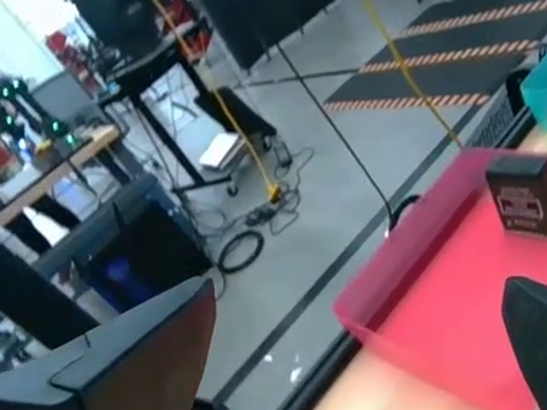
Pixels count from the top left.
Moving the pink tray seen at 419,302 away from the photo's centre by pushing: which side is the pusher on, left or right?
left
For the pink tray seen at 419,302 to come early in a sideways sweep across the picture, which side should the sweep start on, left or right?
right
